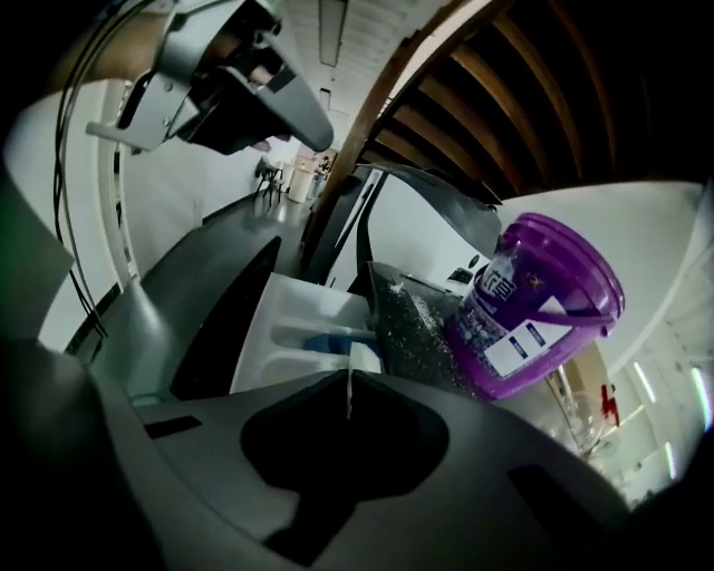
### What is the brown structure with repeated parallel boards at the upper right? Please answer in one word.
Staircase

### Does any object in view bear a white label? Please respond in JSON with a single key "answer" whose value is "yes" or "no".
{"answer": "yes"}

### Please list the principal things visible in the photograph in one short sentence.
The view includes a purple tub, an open white drawer with compartments, a staircase, a corridor and part of a gripper.

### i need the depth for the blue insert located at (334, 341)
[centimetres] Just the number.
18.7

